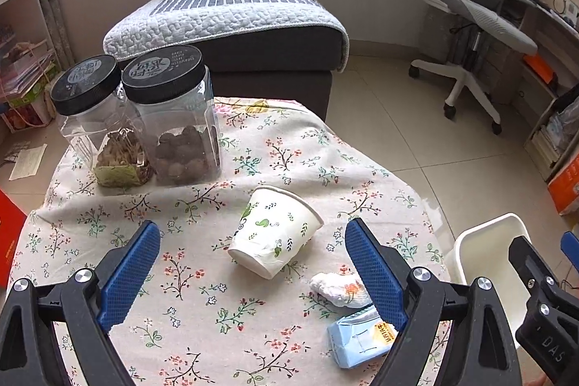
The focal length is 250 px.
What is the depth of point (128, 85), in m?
0.22
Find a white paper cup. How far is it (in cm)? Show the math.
Pixel: (277, 221)
Opposite edges: (245, 208), (296, 254)
Size in the image = √((296 - 245)² + (254 - 208)²) = 69 px
True size ≈ 7.0 cm
Depth = focal length × true size / size in the image = 250 × 7.0 / 69 = 25.4 cm
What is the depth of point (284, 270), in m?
0.25
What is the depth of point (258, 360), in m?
0.18
